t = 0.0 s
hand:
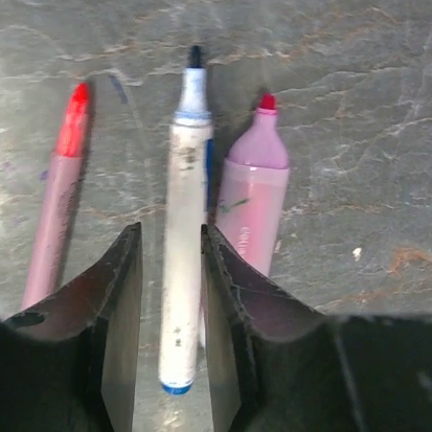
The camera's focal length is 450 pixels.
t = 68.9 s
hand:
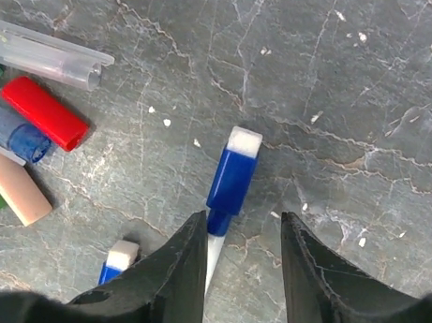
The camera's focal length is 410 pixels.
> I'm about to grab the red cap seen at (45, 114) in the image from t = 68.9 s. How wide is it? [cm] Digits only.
1.3
